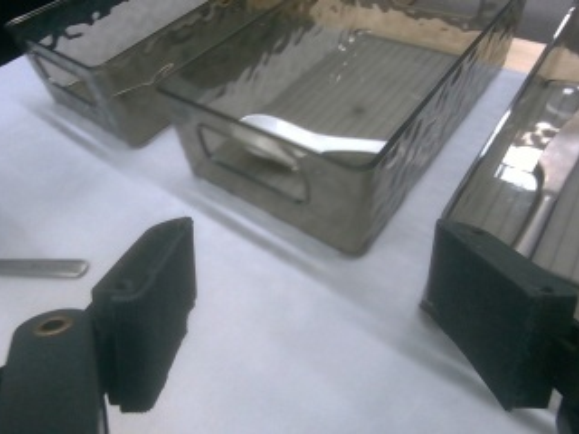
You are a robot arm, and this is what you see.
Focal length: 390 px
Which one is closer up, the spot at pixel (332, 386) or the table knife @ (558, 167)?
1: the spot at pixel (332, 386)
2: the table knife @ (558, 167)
1

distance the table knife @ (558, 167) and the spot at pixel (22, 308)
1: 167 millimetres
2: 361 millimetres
2

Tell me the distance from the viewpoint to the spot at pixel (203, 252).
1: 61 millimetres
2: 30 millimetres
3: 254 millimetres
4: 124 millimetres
3

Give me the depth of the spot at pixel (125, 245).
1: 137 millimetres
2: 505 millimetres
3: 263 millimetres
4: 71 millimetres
3

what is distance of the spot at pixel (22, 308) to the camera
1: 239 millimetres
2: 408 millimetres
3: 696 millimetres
1

